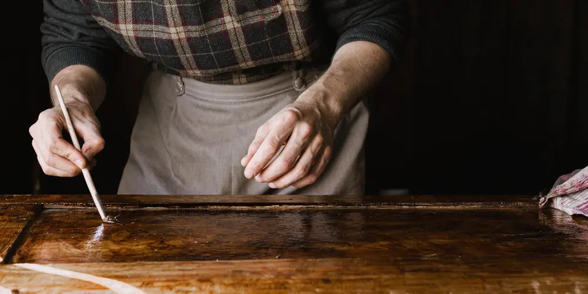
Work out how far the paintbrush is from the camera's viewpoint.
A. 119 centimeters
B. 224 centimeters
A
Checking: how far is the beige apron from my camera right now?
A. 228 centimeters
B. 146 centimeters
B
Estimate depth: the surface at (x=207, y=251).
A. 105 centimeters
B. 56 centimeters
A
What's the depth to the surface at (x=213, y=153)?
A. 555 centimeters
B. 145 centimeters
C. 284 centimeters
B
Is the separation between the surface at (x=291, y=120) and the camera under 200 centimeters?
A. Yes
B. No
A
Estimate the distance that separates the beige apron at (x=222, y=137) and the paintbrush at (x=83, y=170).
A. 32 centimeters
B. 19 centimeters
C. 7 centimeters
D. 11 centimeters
A
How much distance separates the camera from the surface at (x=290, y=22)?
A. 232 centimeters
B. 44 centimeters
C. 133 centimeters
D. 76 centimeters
C
